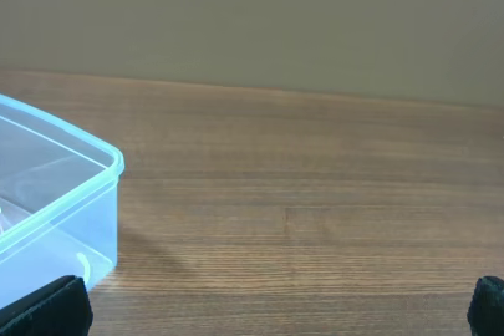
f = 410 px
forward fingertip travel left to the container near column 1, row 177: 0.225 m.
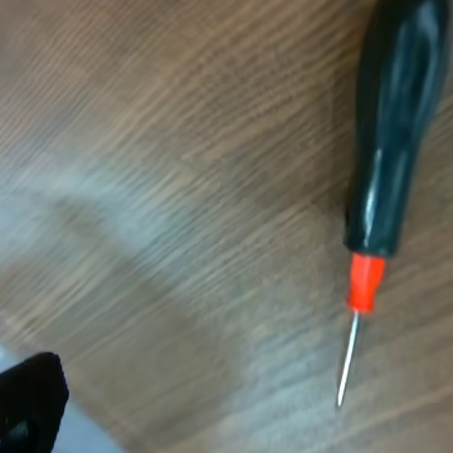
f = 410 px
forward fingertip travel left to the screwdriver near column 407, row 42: 0.041 m.
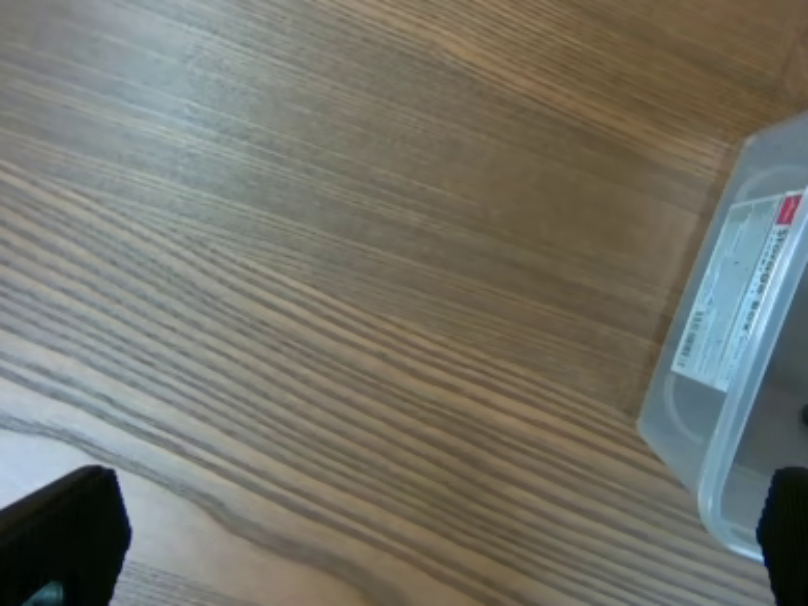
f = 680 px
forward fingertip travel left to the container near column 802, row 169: 0.161 m.
